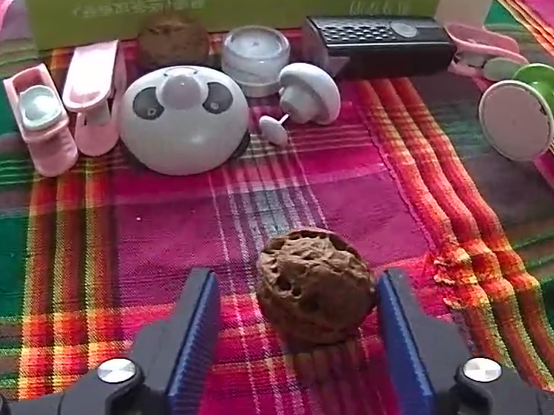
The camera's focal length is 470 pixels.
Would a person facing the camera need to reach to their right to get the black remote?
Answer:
No
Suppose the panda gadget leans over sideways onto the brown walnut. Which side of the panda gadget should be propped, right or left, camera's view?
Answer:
Right
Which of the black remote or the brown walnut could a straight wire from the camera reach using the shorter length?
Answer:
The brown walnut
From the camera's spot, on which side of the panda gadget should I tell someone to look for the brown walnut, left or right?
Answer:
Right
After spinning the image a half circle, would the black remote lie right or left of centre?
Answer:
Left
